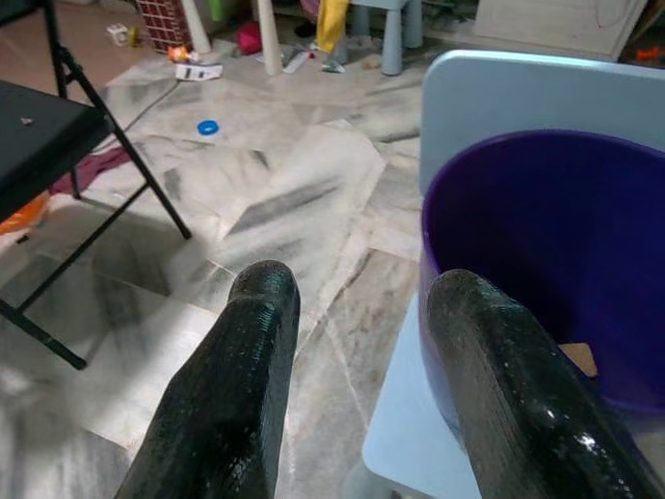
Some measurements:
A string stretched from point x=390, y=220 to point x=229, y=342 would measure 1.10 meters.
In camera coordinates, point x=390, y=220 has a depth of 1.15 meters.
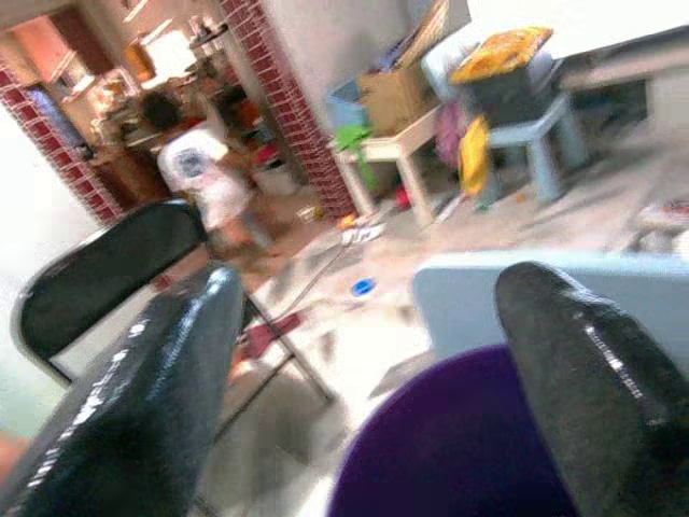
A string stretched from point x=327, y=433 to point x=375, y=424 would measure 0.84 meters.
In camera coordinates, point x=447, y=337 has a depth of 0.48 meters.
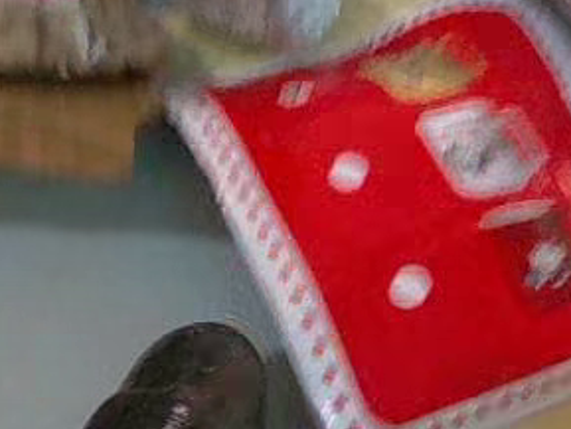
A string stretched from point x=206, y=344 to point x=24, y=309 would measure 0.04 meters.
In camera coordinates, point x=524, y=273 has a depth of 0.12 meters.
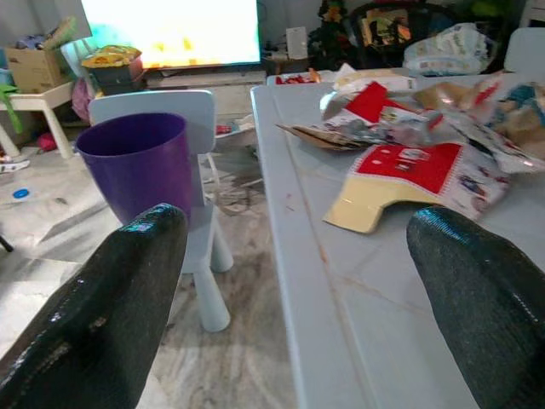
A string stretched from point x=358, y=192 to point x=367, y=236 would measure 0.04 meters.
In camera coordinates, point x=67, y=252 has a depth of 1.40 meters.
